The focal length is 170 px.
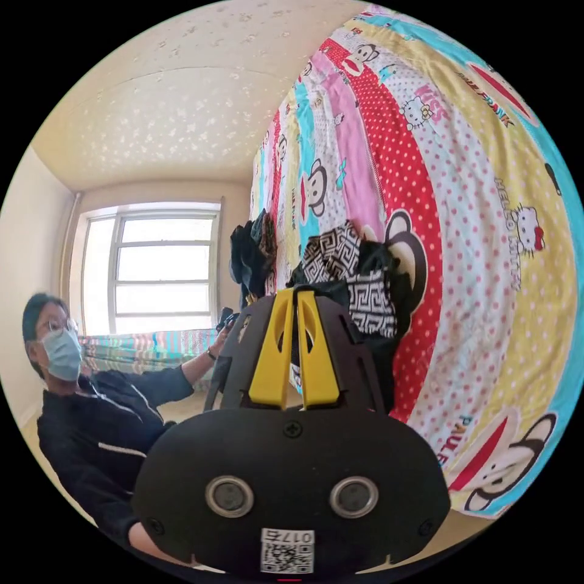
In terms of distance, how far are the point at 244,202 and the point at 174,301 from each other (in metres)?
1.129

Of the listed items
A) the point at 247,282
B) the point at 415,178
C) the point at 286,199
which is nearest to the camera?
the point at 415,178

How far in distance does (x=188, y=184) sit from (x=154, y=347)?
1471mm

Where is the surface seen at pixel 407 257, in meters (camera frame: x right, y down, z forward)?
(0.151, -0.054, 0.190)

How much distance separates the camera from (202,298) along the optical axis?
148.6 centimetres

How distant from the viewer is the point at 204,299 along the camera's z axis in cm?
149.3

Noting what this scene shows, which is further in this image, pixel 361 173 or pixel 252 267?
pixel 252 267

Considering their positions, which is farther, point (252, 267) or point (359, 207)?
point (252, 267)

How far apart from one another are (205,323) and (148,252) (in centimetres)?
89.9

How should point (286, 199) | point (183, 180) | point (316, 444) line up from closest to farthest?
point (316, 444)
point (286, 199)
point (183, 180)

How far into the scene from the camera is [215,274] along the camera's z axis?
4.555 feet

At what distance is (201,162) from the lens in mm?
1016

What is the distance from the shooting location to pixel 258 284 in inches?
29.41

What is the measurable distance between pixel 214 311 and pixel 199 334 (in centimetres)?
24.8

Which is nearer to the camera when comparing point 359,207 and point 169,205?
point 359,207

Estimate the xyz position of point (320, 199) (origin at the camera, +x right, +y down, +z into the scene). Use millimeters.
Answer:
(67, -237, 368)

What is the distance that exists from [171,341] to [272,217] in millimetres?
1244

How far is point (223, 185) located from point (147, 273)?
109.6 cm

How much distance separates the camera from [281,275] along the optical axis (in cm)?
59.7

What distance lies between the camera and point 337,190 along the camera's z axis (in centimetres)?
31.1

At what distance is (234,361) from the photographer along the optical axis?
71 mm

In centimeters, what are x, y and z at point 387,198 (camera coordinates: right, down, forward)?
(14.4, -15.1, 20.9)

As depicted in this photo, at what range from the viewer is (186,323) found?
141.6 centimetres
